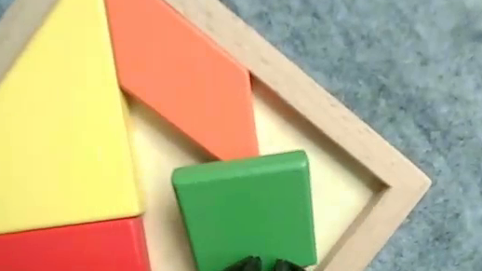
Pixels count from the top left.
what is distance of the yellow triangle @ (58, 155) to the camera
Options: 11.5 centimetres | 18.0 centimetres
11.5 centimetres
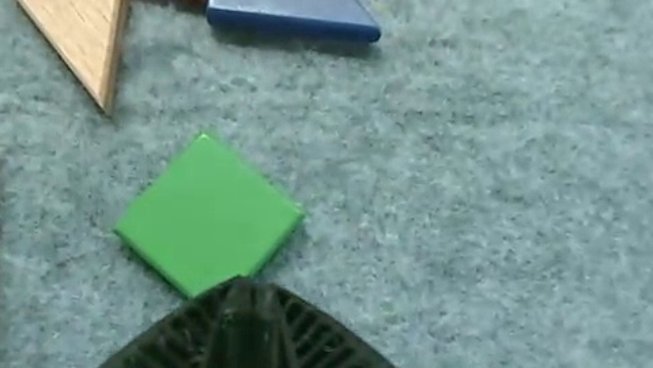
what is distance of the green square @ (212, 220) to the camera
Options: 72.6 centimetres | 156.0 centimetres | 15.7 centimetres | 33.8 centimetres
15.7 centimetres
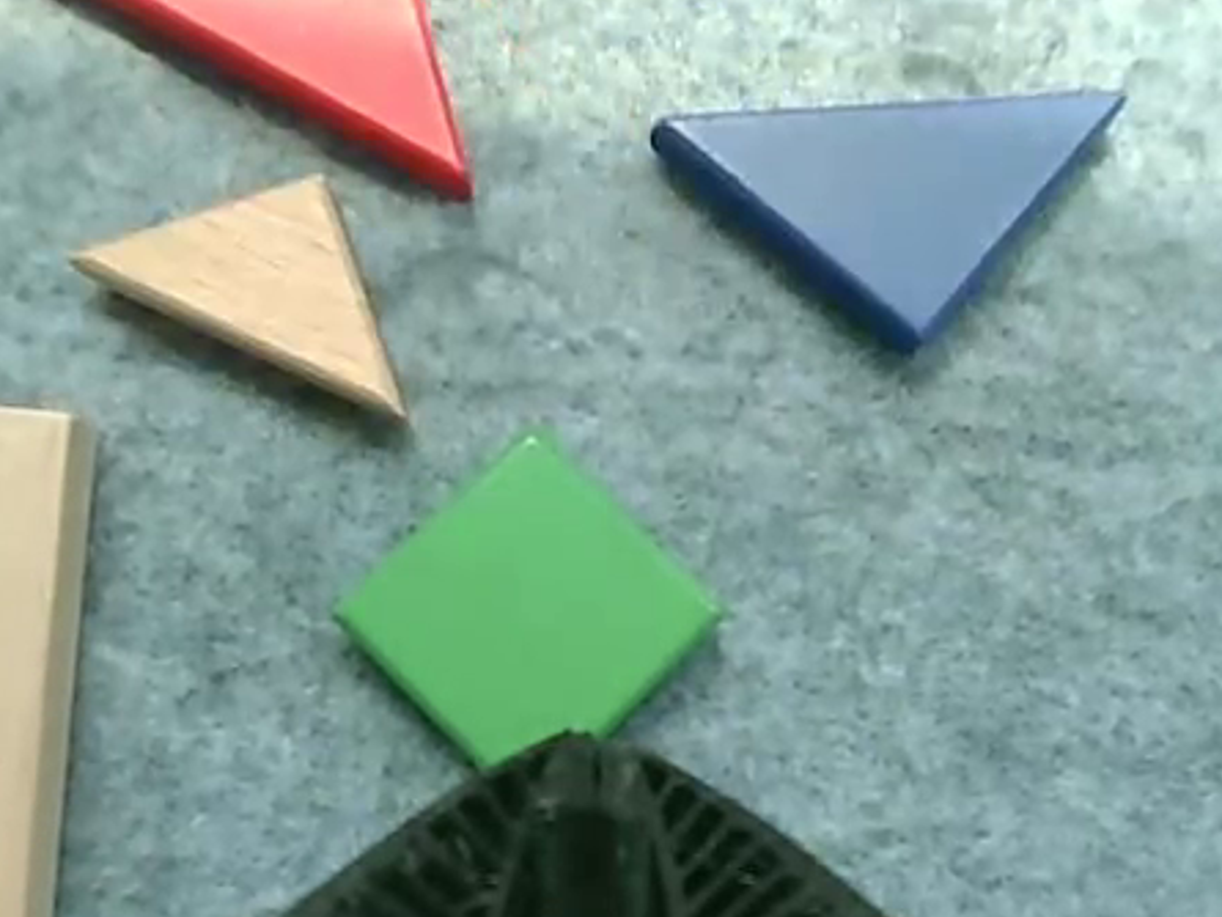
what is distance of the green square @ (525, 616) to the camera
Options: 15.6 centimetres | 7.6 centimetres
15.6 centimetres
